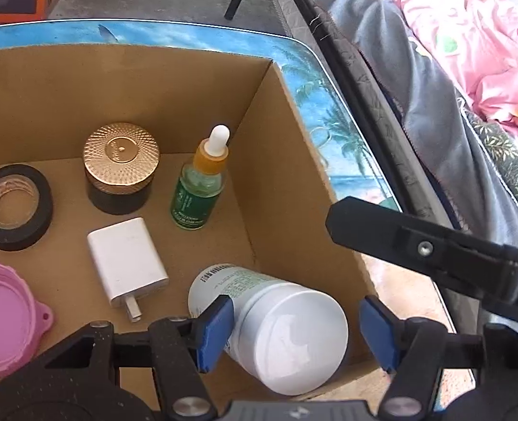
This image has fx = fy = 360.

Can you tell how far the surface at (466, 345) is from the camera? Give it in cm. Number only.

8.2

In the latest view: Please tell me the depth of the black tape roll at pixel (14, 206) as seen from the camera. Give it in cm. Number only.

22.8

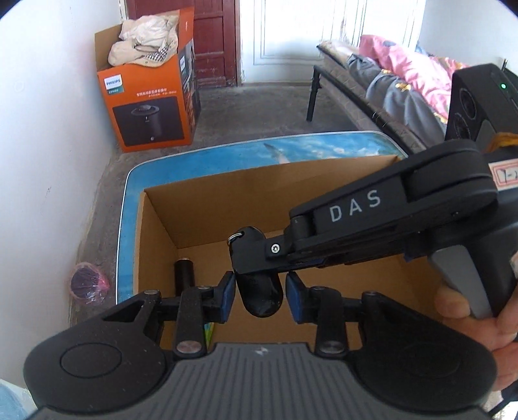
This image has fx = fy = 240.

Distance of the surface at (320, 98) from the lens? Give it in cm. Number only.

161.1

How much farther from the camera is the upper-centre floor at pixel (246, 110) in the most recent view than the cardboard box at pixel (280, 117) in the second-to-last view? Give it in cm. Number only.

125.7

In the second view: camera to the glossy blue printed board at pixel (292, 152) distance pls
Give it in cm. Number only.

46.0

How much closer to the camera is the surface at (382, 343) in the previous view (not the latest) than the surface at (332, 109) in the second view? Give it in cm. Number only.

143.7

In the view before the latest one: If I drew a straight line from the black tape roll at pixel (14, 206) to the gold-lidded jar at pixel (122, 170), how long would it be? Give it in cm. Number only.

9.5

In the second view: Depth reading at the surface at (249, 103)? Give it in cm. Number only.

156.4

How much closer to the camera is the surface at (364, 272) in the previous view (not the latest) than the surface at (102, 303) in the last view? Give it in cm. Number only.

51.9

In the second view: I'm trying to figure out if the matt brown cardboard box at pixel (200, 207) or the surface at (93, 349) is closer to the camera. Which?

surface at (93, 349)

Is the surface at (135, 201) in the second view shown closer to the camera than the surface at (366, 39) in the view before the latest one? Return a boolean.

true

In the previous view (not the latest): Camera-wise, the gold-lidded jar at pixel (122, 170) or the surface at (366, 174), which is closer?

gold-lidded jar at pixel (122, 170)

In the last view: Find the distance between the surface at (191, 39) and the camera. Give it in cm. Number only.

103.6

